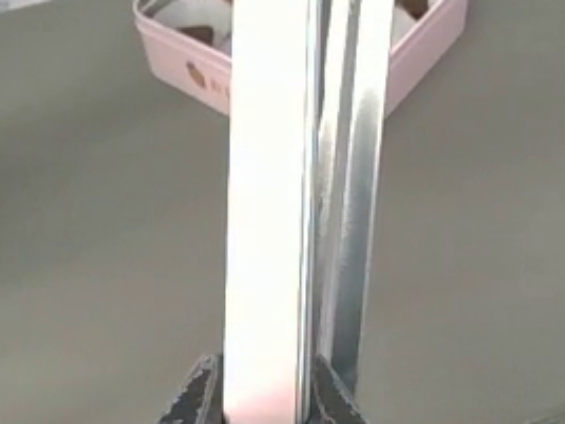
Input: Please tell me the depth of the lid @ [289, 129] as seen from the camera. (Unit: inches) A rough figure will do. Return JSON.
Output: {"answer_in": 4}
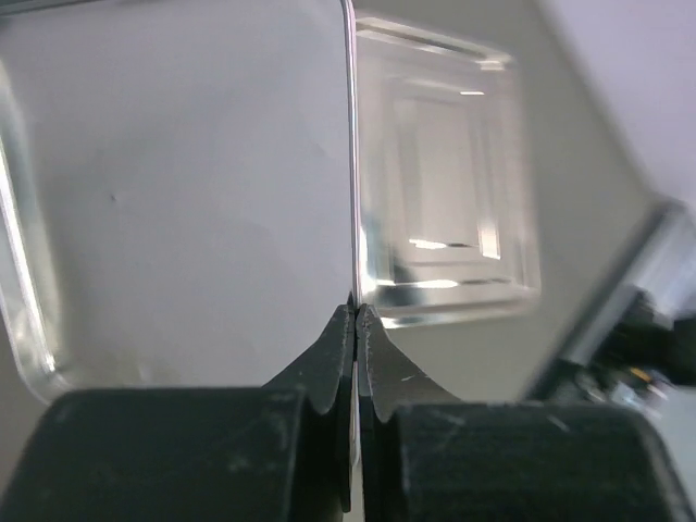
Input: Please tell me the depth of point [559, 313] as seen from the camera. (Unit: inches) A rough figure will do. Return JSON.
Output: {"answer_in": 22}
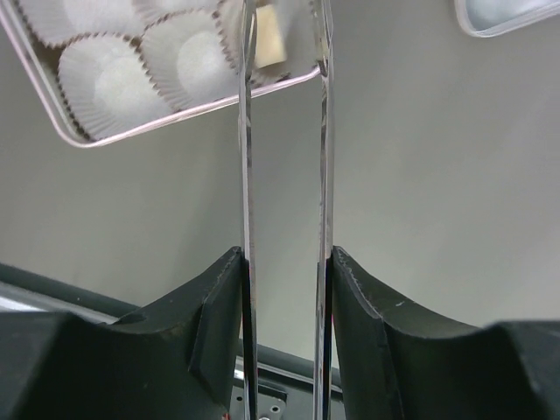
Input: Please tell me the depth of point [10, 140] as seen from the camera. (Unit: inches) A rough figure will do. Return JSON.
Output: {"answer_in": 11}
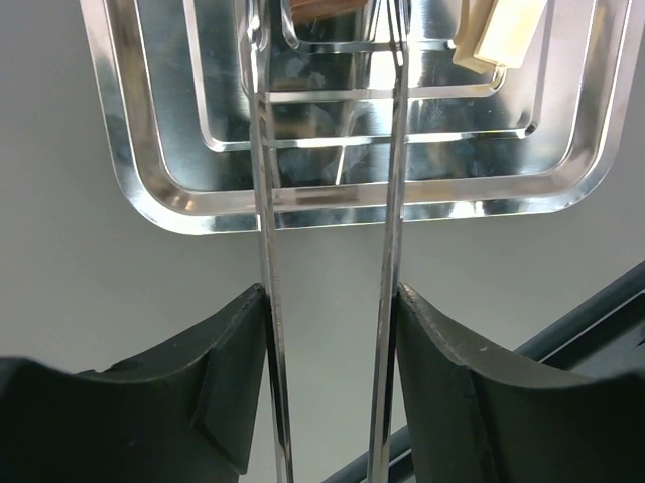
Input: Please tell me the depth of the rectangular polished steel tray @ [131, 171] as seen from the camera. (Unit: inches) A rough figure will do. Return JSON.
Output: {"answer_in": 7}
